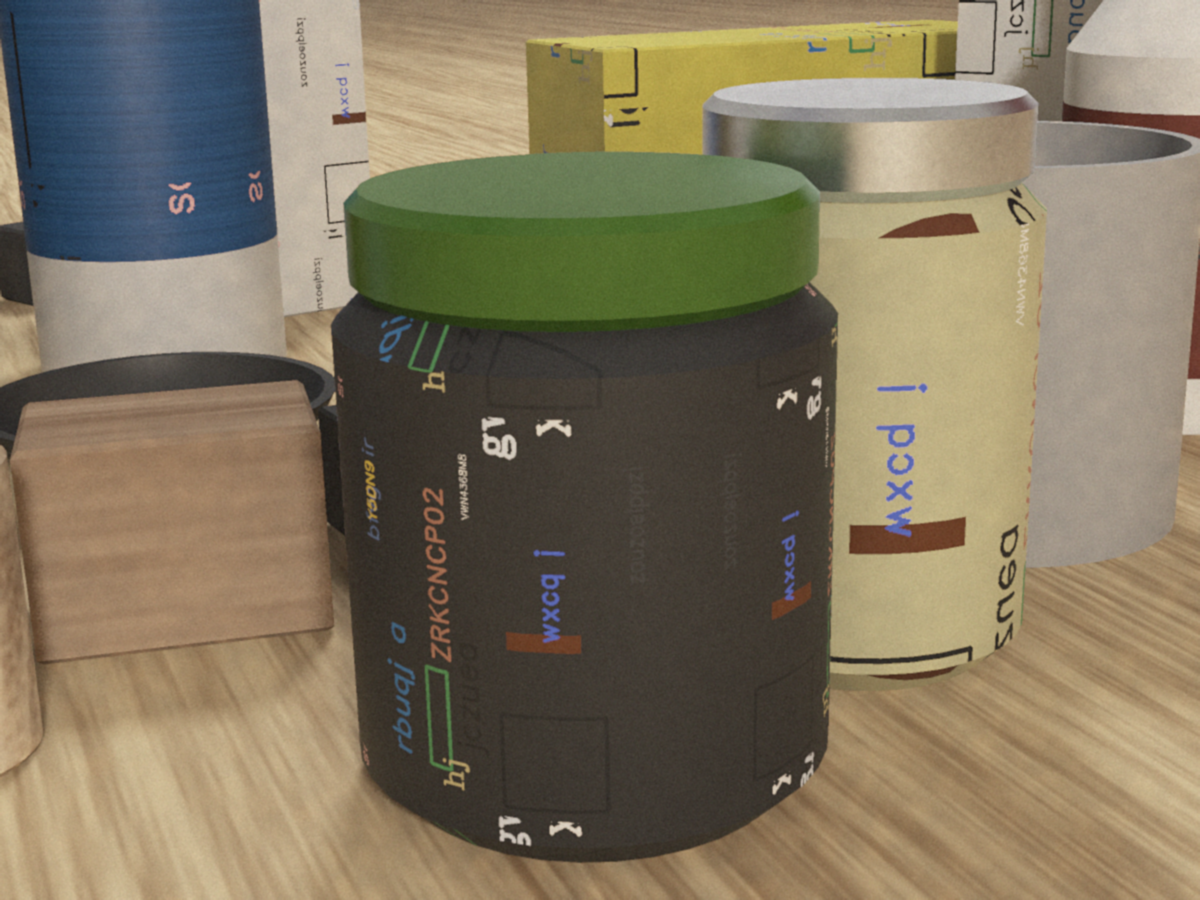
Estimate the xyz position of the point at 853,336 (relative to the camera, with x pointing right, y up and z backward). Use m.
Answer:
(0.041, 0.018, -0.271)

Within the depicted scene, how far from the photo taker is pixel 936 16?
235.2 centimetres

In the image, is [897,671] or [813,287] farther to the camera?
[897,671]

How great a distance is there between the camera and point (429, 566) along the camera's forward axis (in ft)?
0.757

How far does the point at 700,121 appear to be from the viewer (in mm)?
513

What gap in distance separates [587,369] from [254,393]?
0.138 meters

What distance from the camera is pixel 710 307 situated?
22.0 cm

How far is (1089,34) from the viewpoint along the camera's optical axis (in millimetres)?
435

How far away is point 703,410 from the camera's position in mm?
220

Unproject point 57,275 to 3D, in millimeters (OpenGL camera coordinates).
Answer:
(-160, 51, -493)

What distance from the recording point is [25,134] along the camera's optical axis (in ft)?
1.591

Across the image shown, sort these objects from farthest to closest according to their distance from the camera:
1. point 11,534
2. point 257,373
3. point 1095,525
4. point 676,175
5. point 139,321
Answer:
point 139,321 → point 257,373 → point 1095,525 → point 11,534 → point 676,175

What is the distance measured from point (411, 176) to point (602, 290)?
0.052m

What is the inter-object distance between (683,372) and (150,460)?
0.130 meters

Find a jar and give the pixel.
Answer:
[588, 495]

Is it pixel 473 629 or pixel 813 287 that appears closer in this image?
pixel 473 629

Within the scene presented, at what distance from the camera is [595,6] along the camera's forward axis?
285.8 centimetres

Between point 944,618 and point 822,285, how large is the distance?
0.063 metres
